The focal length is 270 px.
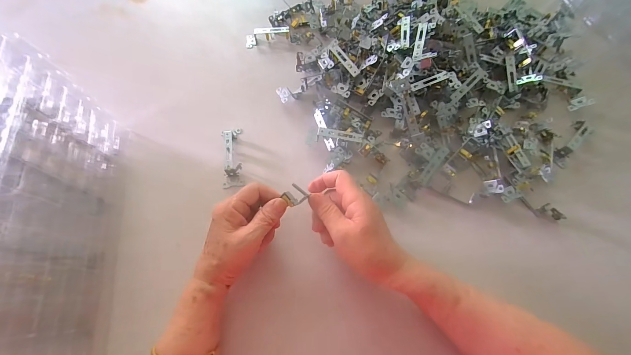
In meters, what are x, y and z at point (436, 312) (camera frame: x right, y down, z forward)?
(0.128, 0.142, 0.290)

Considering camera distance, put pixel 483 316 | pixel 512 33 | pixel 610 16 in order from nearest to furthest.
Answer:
pixel 483 316, pixel 512 33, pixel 610 16

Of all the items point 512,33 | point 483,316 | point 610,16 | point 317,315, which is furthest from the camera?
point 610,16

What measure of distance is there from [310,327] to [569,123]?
0.536 meters

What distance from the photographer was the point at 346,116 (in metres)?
0.438

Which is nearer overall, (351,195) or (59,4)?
(351,195)

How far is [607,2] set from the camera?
1.773 ft

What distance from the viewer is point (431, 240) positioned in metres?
0.385

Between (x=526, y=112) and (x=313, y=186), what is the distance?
413 millimetres

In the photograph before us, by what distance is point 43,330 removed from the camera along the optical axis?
0.890 feet

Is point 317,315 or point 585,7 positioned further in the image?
point 585,7

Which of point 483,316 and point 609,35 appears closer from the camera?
point 483,316

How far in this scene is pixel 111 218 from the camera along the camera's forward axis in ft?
1.275

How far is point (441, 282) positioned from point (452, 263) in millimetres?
101

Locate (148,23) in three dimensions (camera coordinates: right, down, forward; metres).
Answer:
(-0.355, -0.327, 0.582)

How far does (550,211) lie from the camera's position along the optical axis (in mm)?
394

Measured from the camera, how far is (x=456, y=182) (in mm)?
410

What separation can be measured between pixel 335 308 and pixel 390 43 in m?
0.420

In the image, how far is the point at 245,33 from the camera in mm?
567

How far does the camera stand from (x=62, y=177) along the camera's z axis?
33.8cm

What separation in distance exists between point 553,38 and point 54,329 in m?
0.796

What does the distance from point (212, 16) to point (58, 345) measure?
1.992ft

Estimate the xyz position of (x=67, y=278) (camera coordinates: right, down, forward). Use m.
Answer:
(-0.276, 0.112, 0.306)
